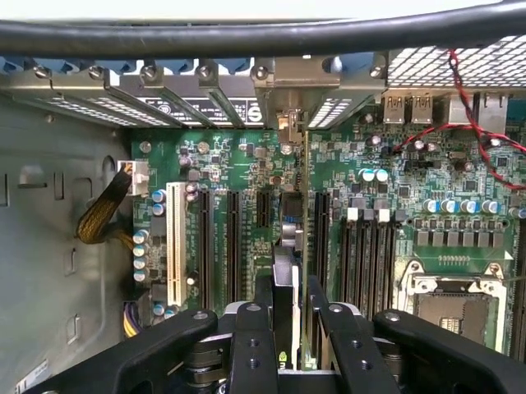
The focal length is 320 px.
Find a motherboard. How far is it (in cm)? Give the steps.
Location: (409, 230)
Edge pixels: (134, 206), (519, 235)
Size in the image = √((519 − 134)² + (235 − 206)²) = 386 px
Actual size ≈ 27.3 cm
Depth = focal length × actual size ÷ size in the image = 320 × 27.3 ÷ 386 = 22.6 cm
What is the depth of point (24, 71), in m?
0.12
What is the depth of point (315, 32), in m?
0.07
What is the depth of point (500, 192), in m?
0.22
